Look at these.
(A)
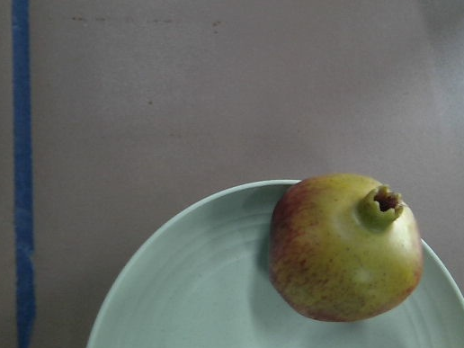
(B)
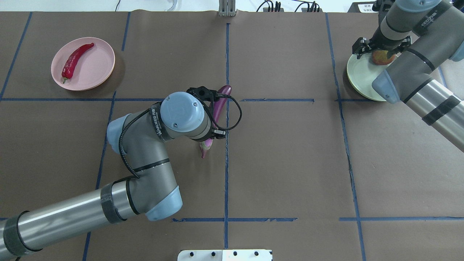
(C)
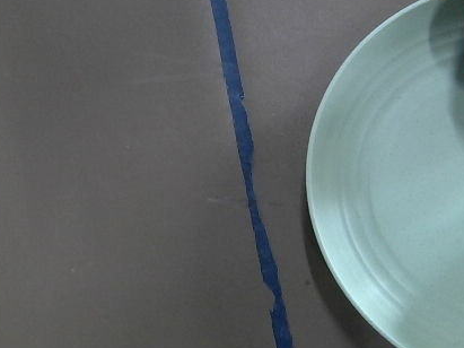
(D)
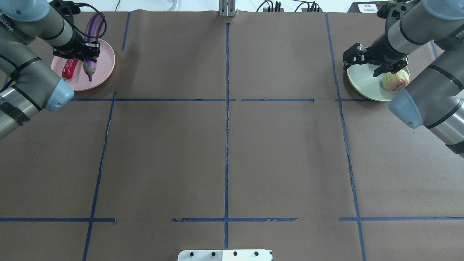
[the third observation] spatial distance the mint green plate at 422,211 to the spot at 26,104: 262 mm
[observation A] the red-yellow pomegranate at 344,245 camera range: 199 mm
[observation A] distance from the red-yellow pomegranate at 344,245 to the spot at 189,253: 83 mm
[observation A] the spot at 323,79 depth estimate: 301 mm
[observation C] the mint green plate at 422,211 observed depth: 306 mm
